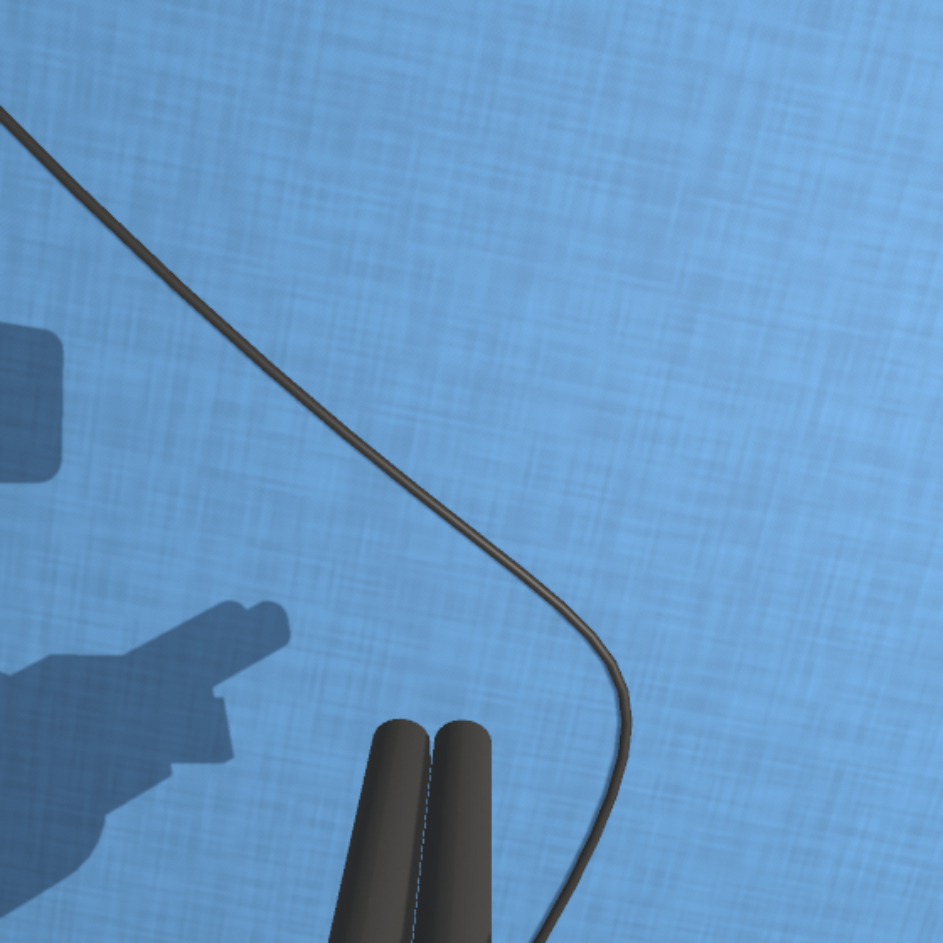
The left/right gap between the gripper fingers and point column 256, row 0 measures 2.3 inches left.
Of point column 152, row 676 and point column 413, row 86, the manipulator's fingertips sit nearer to point column 152, row 676.
